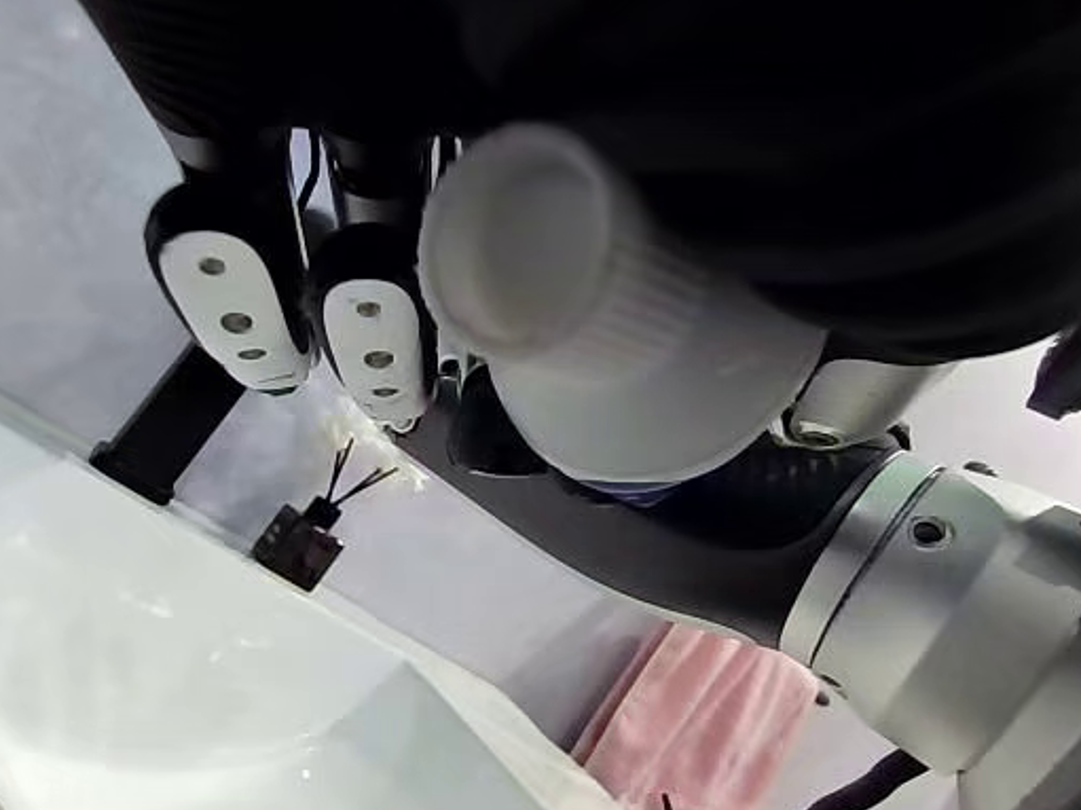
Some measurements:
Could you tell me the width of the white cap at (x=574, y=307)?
About 4.6 cm across.
